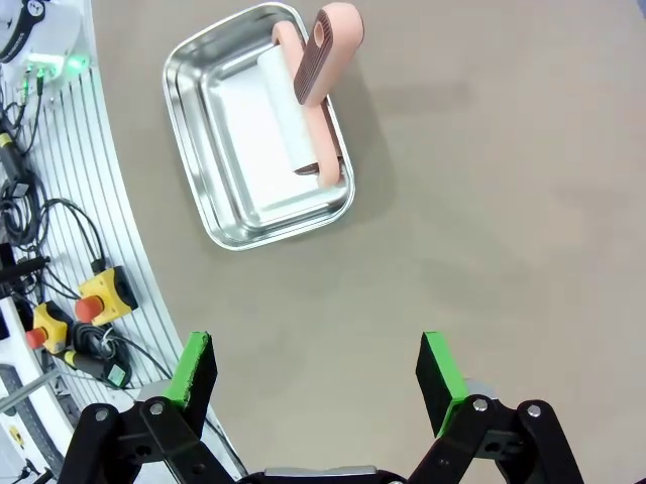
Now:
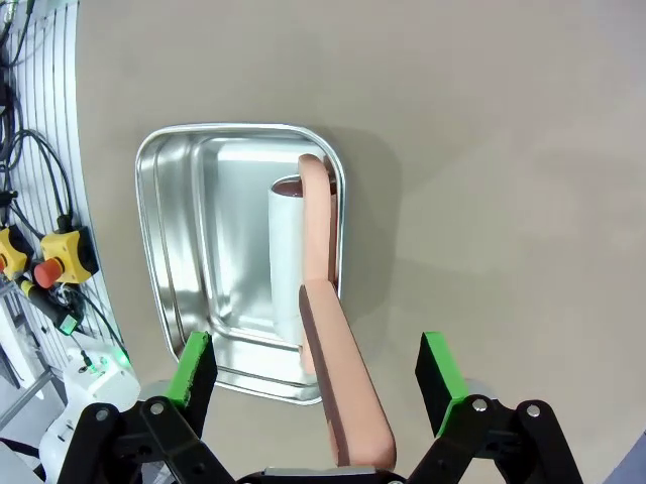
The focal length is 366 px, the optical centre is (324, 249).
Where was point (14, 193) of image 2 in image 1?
[47, 258]
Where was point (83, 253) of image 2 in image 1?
[120, 288]
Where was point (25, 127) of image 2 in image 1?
[49, 198]
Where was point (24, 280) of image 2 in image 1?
[67, 351]
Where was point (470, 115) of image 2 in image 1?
out of view
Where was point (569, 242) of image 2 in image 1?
[486, 35]
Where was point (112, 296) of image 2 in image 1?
[151, 260]
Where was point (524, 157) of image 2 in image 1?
out of view
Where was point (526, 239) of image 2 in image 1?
[453, 44]
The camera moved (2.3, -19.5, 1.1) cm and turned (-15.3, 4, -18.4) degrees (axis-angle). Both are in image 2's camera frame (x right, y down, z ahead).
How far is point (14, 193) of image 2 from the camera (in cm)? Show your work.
Same point in image 1: (47, 258)
Lens distortion: too large to triangulate
Depth by eye ≈ 46.4 cm
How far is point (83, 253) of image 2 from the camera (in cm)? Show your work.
Same point in image 1: (120, 288)
Lens distortion: too large to triangulate
Depth by eye ≈ 48.4 cm
